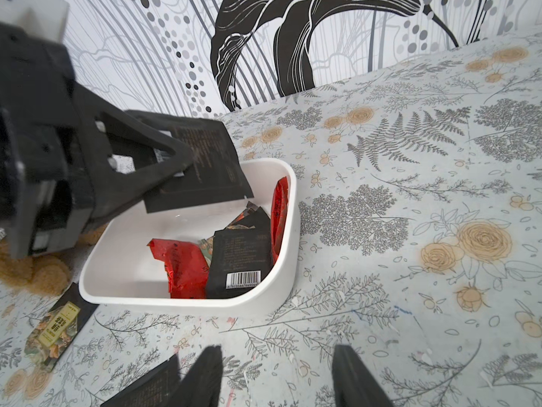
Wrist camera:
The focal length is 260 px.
When the spot at 64,299 and the spot at 225,158 are compared by camera distance, the farther is the spot at 64,299.
Going straight from the white rounded plastic storage box at 191,303 to the spot at 524,329 covers 25 cm.
Of the spot at 111,38 and the white rounded plastic storage box at 191,303, the one sitting further away is the spot at 111,38.
Comparing the flat black square sachet at 216,161 and the spot at 3,402, the more distant object is the spot at 3,402.
The camera sees the spot at 524,329 at a depth of 18 cm.
